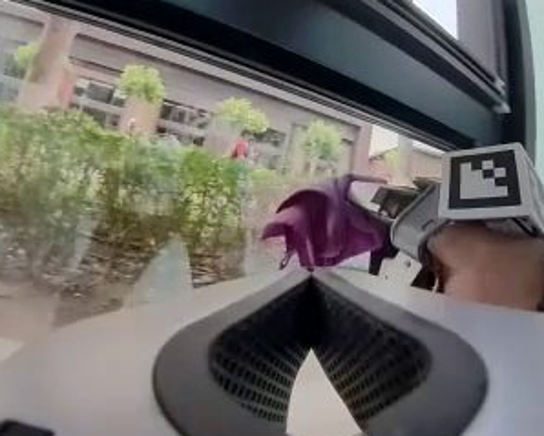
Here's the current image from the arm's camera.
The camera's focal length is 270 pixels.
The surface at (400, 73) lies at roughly 25.4 cm from the camera.
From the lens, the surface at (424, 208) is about 20.5 cm away.
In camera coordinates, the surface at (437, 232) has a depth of 19.3 cm.
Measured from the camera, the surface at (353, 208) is 30.0 cm away.
